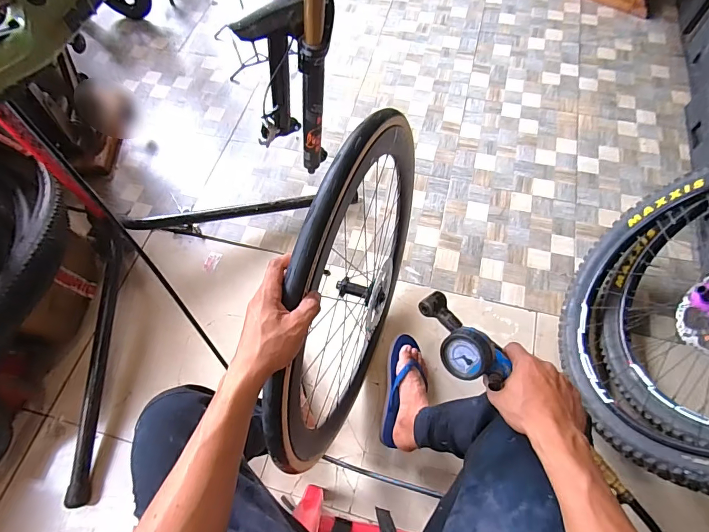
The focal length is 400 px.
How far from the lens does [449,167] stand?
1.331 meters

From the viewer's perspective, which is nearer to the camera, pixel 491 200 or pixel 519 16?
pixel 491 200

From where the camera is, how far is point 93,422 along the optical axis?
96.6 cm

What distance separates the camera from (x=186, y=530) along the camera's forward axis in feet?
1.113

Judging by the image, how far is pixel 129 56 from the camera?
1.602 m

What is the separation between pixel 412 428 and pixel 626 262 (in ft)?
2.421

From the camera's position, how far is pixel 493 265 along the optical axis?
1.172m

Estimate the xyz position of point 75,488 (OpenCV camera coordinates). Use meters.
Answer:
(-0.640, 0.511, 0.909)

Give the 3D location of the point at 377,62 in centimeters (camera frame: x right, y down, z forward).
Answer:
(9.1, -79.5, 154.7)

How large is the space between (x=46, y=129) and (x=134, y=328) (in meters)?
0.677

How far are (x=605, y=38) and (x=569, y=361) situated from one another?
1.388 meters

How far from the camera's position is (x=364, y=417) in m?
0.988

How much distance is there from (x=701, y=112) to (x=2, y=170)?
2096mm

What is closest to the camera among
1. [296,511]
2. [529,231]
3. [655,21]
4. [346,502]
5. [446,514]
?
[446,514]

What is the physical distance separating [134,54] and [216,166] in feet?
2.295

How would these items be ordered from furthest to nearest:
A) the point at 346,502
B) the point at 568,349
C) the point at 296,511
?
the point at 568,349
the point at 346,502
the point at 296,511

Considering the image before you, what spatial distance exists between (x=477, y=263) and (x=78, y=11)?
1.034 meters

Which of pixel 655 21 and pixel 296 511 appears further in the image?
pixel 655 21

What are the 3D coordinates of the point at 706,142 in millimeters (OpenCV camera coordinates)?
(1139, -399, 1283)

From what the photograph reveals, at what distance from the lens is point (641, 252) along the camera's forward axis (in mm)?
1054

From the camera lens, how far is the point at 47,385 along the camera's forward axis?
1.050 metres

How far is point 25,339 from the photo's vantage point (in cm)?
102.9

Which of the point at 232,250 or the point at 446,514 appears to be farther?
the point at 232,250
